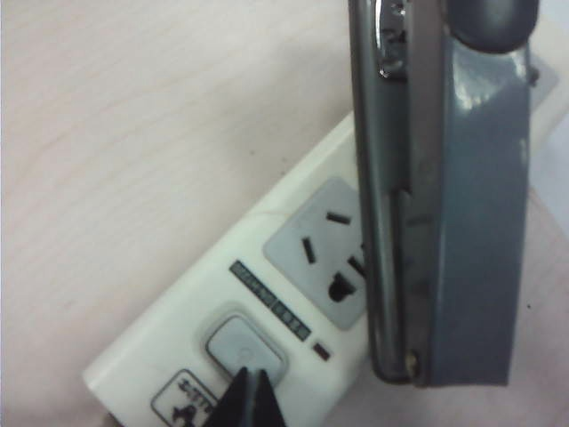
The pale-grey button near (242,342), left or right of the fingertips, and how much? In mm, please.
4 millimeters left
